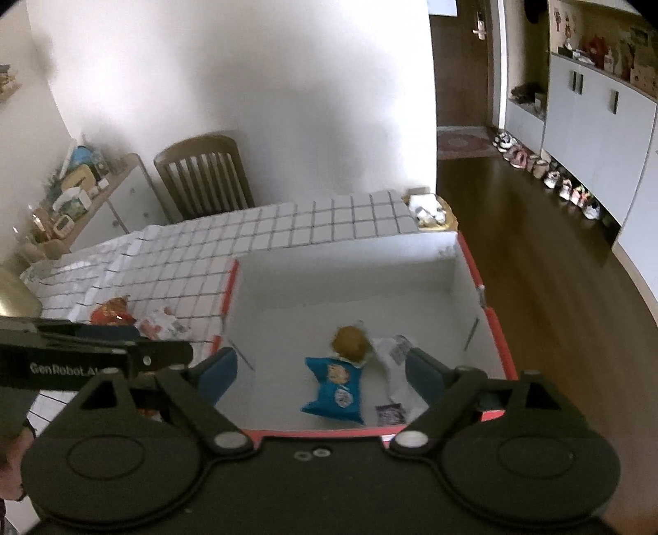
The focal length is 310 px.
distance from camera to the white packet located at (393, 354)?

318 millimeters

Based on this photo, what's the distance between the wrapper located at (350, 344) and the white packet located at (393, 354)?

51 millimeters

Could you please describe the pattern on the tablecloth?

It has a grid of thin dark lines on a white background.

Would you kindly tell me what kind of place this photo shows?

It shows the inside of a home, with a hallway leading to a door.

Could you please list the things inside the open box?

A blue snack bag, a round brown item, a whitish clear packet and a small dark purple packet.

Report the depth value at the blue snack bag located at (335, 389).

299 millimeters

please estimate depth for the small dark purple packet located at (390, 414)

303 millimeters

